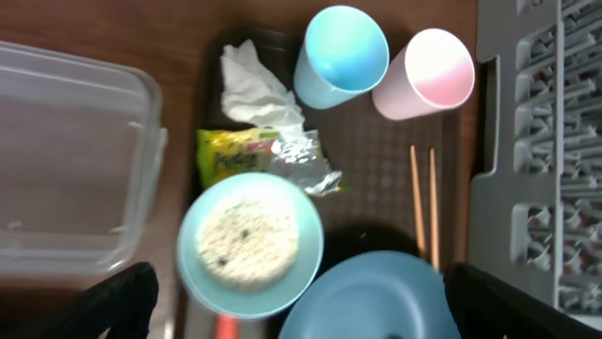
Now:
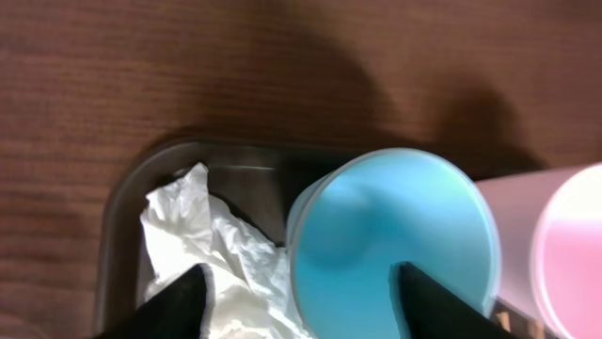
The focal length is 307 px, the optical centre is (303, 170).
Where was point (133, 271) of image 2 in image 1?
[210, 94]
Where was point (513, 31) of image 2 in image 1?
out of view
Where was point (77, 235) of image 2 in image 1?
[181, 72]
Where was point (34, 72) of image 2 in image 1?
out of view
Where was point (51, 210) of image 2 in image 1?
[168, 57]
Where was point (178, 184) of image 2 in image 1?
[238, 47]
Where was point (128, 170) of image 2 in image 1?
[209, 41]
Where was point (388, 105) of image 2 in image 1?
hidden
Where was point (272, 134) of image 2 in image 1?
[285, 33]
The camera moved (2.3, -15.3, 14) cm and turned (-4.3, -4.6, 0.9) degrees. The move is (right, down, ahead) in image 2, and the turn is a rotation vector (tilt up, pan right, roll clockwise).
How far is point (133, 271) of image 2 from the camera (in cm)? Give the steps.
In image 1: (210, 94)
Lens distortion: small
Corrected for the turn = (210, 94) rotated by (4.3, 4.6, -0.9) degrees = (233, 72)
Shift in y = 72 - 271 = -199 px
Pixels from centre = 72 - 170 = -98 px
Depth = (focal length × move down - pixels from centre × move ahead) / shift = (307 × (-15.3) - (-98) × 14) / (-199) = (-4697.1 - (-1372)) / (-199) = -3325.1 / (-199) = 16.7 cm
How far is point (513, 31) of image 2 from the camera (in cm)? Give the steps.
In image 1: out of view, so can't triangulate
Estimated depth ≈ 21.7 cm
